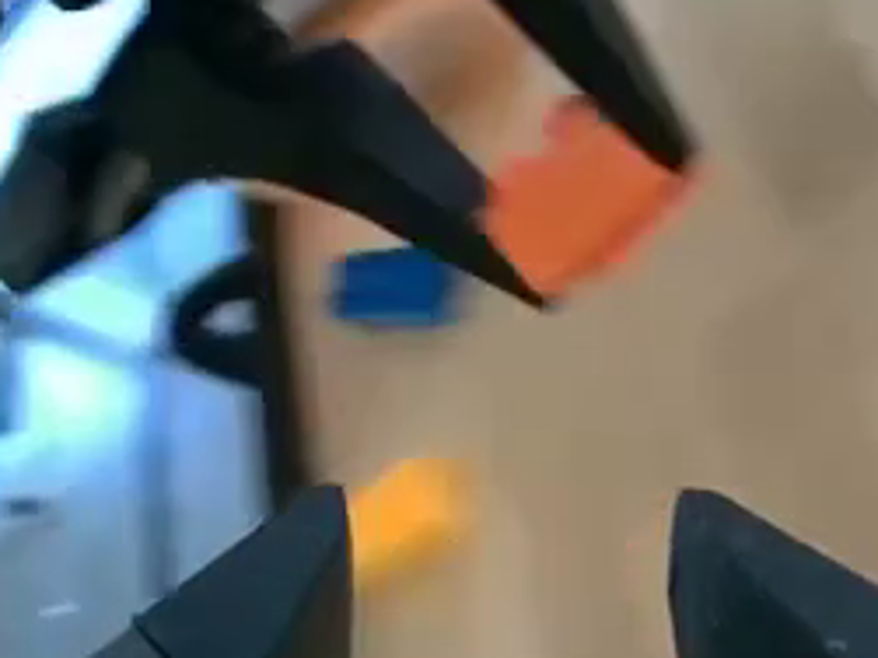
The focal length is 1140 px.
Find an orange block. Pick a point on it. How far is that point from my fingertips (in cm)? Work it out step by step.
Where the fingertips would meet: at (517, 542), depth ~ 11.0 cm
Orange block: at (585, 194), depth ~ 20.9 cm
Ahead = object depth - fingertip depth = 20.9 - 11.0 = 9.9 cm
Right of the fingertips ~ 2.2 cm
Down from the fingertips ~ -4.7 cm
Total distance = sqrt(ahead**2 + right**2 + down**2) = sqrt(9.9**2 + 2.2**2 + (-4.7)**2) = 11.2 cm
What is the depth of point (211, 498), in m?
2.103
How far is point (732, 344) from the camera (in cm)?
39.2
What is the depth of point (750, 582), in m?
0.084
